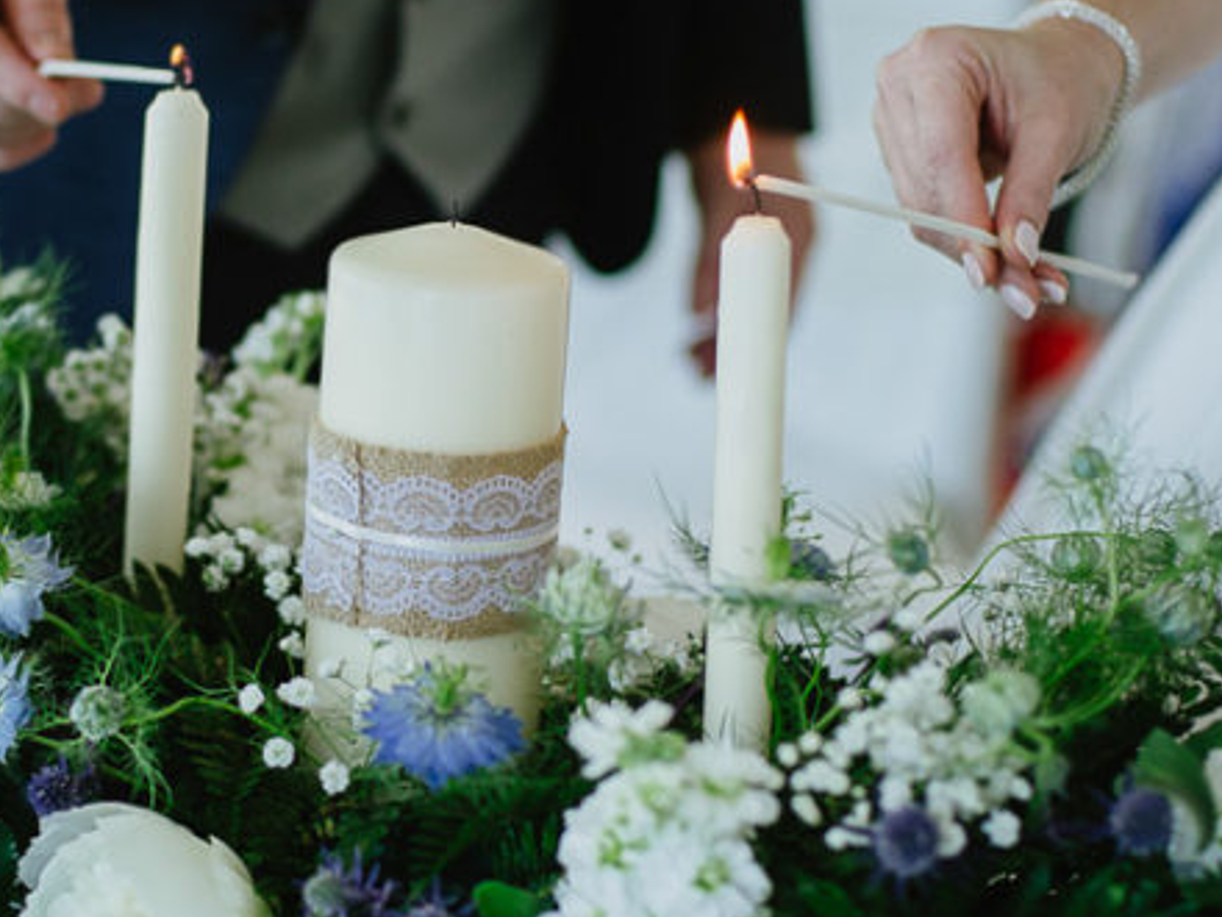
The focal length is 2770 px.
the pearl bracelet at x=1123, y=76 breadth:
6.3 cm.
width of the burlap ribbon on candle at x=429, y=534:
6.9 cm.
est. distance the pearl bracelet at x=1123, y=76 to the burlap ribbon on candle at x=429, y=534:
34.9 cm.
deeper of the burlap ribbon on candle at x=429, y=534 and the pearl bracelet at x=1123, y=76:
The pearl bracelet.
